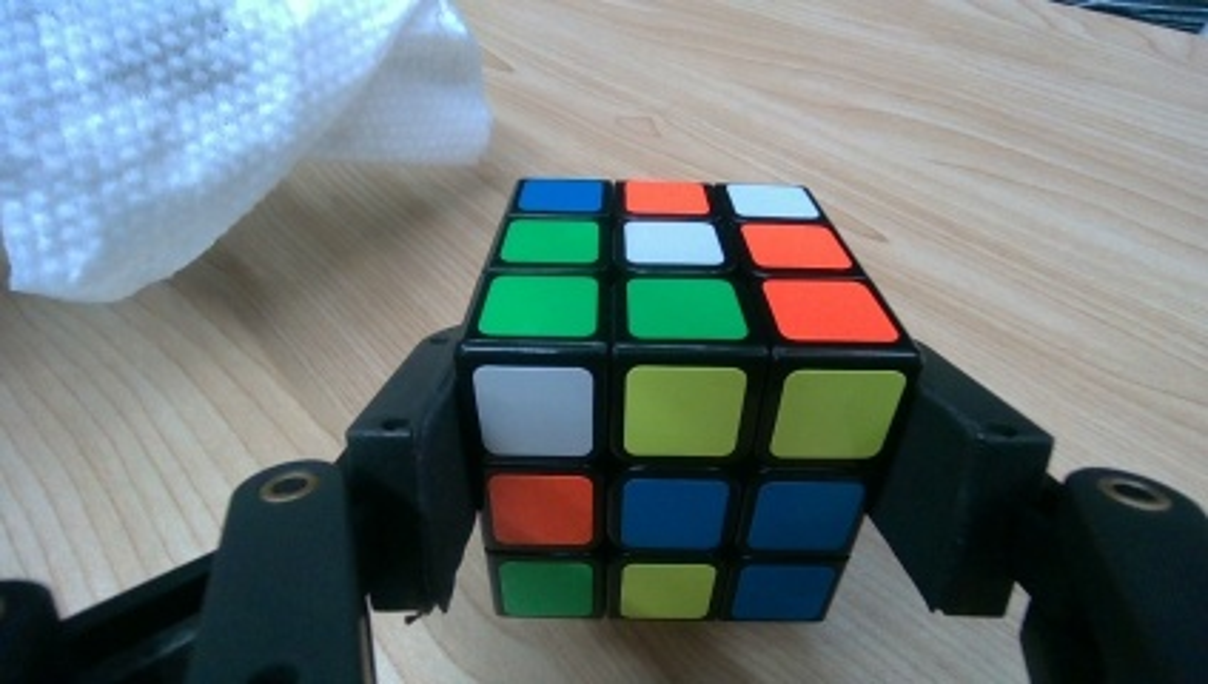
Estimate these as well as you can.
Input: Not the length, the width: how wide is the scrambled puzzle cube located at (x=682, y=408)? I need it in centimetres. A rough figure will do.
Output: 5 cm
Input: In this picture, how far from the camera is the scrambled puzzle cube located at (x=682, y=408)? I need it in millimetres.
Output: 70 mm
